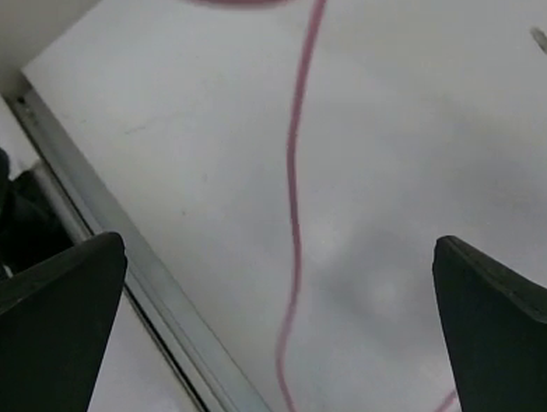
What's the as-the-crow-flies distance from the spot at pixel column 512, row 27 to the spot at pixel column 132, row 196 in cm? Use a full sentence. Between the spot at pixel column 512, row 27 and the spot at pixel column 132, row 196, the distance is 40.8 centimeters.
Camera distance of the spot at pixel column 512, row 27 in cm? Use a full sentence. The depth at the spot at pixel column 512, row 27 is 48.8 centimeters.
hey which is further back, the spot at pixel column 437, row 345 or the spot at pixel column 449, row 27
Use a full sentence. Of the spot at pixel column 437, row 345 and the spot at pixel column 449, row 27, the more distant from the viewpoint is the spot at pixel column 449, row 27.
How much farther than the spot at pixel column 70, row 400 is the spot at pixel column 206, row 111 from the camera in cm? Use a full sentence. With the spot at pixel column 70, row 400 set to zero depth, the spot at pixel column 206, row 111 sits at 47.1 centimeters.
